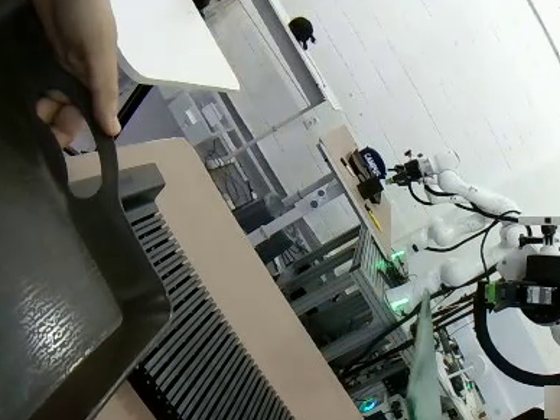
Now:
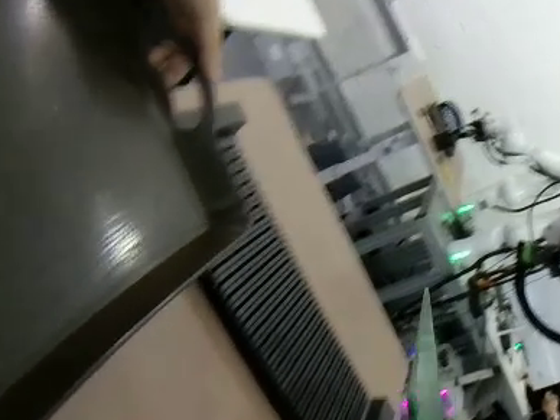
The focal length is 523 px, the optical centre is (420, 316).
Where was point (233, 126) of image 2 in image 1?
[149, 191]
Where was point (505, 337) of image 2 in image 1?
[456, 378]
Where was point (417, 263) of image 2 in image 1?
[355, 317]
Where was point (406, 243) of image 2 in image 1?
[341, 298]
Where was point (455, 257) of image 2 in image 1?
[395, 305]
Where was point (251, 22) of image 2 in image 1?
[162, 78]
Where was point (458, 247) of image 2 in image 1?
[396, 294]
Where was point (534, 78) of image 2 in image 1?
[451, 114]
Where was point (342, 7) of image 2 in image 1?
[253, 64]
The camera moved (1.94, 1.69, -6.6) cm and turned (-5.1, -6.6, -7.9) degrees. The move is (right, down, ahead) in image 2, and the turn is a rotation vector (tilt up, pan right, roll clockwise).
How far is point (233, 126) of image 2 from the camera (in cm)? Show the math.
Match in image 1: (149, 191)
Lens distortion: too large to triangulate
Depth ≈ 56.5 cm
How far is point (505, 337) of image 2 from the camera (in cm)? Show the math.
Match in image 1: (456, 378)
Lens distortion: small
With the camera's turn undone = (456, 378) rotated by (5.1, 6.6, 7.9) degrees = (511, 340)
Disparity in x = 511 - 505 = 6 px, too small to triangulate
Depth ≈ 279.9 cm
